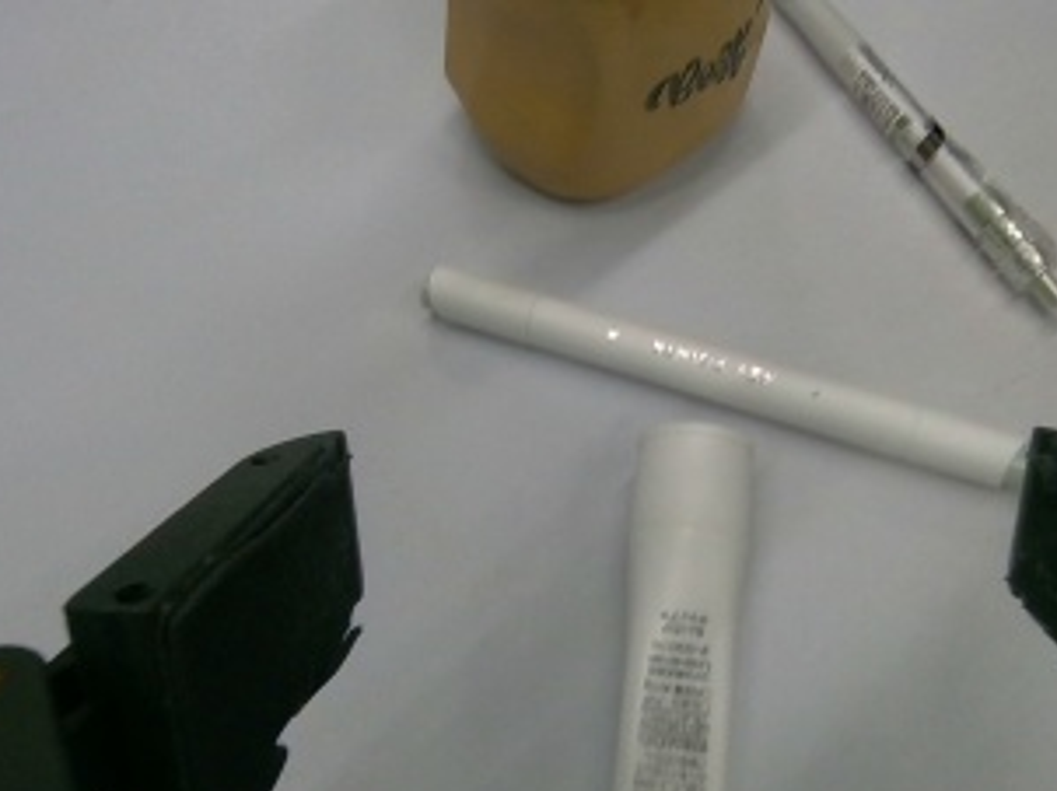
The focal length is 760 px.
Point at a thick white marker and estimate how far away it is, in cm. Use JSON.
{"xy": [687, 631], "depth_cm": 13.8}
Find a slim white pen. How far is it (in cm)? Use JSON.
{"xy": [722, 372], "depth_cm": 17.2}
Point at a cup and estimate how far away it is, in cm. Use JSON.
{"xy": [610, 85], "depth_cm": 16.8}
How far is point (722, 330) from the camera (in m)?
0.189
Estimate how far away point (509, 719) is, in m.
0.151
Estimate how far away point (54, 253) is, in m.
0.197
